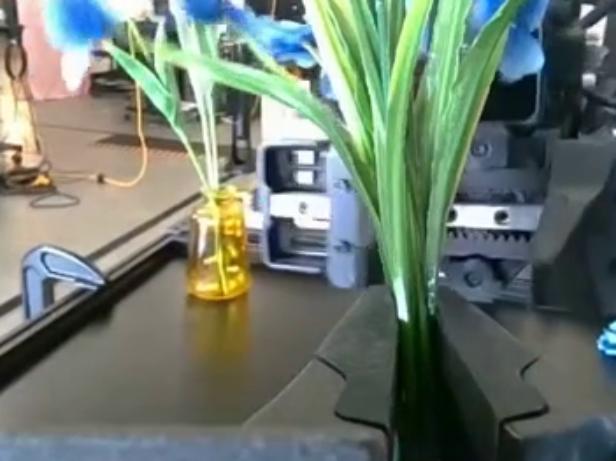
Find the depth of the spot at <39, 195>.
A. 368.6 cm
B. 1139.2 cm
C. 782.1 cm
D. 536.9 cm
A
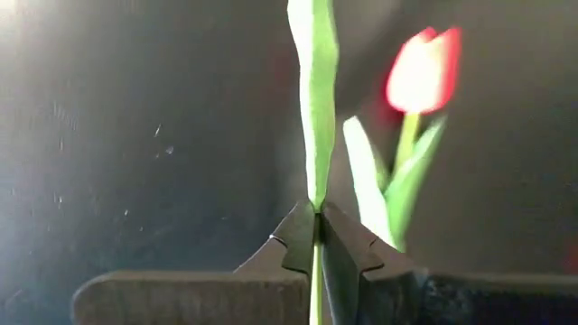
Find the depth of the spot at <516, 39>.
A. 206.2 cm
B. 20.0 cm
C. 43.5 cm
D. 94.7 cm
B
